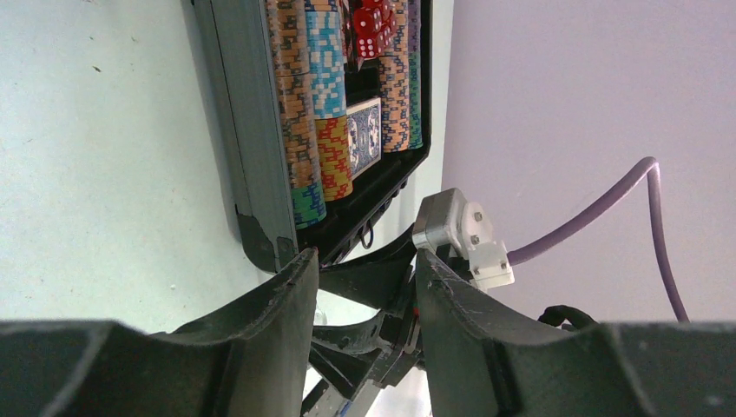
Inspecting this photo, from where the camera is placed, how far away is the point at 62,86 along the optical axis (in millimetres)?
147

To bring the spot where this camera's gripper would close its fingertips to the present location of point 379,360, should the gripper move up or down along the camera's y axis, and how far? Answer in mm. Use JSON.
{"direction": "down", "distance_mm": 78}

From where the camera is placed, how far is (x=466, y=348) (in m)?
0.074

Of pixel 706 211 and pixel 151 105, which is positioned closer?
pixel 151 105

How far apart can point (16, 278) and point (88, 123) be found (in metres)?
0.066

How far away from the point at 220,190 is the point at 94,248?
0.078 metres

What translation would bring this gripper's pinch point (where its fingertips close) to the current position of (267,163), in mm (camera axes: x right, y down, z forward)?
(-56, -44, 60)

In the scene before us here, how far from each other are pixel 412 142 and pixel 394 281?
0.211m

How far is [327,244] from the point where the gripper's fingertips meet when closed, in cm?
12.8

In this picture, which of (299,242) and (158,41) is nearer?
(158,41)

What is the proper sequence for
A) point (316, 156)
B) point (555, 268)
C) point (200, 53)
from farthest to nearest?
point (555, 268), point (316, 156), point (200, 53)

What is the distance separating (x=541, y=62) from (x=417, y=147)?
1.488ft

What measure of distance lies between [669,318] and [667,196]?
251 millimetres

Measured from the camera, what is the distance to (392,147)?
1.338 ft

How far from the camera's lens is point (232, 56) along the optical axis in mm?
191

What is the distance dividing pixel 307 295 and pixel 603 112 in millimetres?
786

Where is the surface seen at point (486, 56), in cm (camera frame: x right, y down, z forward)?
(24.1, -31.7, 77.5)

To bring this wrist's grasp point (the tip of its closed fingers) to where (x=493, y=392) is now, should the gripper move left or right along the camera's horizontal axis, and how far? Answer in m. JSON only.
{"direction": "right", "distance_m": 0.021}

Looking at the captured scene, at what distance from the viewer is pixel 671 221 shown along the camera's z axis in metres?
0.712

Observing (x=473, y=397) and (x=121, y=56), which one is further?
(x=121, y=56)

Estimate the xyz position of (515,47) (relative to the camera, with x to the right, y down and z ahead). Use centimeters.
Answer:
(29.2, -32.7, 75.1)

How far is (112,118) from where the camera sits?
0.166 m

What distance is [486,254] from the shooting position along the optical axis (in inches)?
7.83

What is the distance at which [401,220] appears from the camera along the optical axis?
1.931 feet

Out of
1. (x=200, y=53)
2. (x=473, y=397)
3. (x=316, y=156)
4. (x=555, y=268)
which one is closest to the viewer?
(x=473, y=397)

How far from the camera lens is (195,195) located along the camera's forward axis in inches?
8.45

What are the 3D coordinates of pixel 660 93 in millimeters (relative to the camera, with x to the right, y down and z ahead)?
(529, -211, 674)
